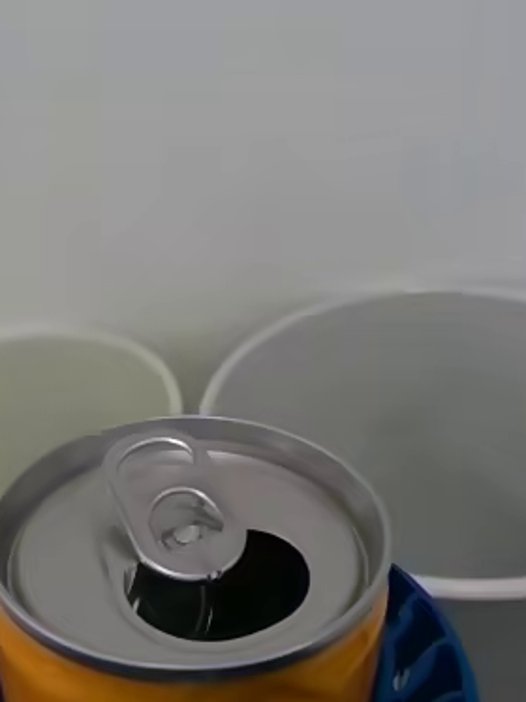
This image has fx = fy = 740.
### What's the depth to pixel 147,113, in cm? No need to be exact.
36 cm from the camera.

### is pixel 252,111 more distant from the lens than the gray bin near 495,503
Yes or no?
no

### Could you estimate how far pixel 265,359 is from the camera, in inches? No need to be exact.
Roughly 15 in.

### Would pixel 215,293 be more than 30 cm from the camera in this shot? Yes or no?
yes

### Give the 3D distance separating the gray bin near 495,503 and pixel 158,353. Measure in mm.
It's about 210 mm.

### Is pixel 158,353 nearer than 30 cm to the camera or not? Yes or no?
no

